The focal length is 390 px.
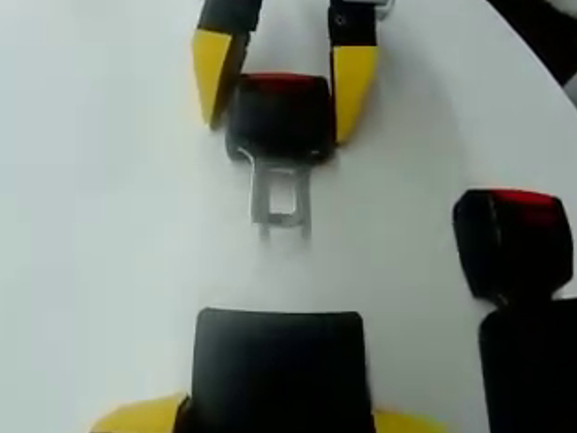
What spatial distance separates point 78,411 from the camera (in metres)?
0.115

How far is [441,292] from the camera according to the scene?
0.505 ft

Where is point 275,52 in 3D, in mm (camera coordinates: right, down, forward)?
(-8, -111, 247)

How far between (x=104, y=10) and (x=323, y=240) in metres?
0.296

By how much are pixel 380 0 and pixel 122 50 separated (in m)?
0.183

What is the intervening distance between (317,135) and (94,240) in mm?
113

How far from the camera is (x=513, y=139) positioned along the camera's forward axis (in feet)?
0.709

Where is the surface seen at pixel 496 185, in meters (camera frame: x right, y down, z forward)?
(0.114, -0.017, 0.192)

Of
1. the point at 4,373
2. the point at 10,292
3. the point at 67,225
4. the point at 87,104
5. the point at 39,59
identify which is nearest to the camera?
the point at 4,373

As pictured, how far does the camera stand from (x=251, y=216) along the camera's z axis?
167 mm

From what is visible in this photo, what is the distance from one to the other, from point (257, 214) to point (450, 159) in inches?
4.37

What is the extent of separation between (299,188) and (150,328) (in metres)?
0.089

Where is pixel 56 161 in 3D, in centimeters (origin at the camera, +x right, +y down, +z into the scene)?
(-12.5, -3.1, 18.3)

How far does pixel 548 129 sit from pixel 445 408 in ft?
0.683

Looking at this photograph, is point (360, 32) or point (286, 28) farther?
point (286, 28)

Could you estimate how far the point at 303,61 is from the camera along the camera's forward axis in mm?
241

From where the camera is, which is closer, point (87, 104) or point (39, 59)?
point (87, 104)

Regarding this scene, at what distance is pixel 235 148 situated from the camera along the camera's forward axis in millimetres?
179

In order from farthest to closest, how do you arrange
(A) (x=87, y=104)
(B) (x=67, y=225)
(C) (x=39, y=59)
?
(C) (x=39, y=59) → (A) (x=87, y=104) → (B) (x=67, y=225)

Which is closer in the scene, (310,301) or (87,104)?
(310,301)

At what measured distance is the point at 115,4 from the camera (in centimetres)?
29.5

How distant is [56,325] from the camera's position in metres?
0.133

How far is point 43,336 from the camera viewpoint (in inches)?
5.11
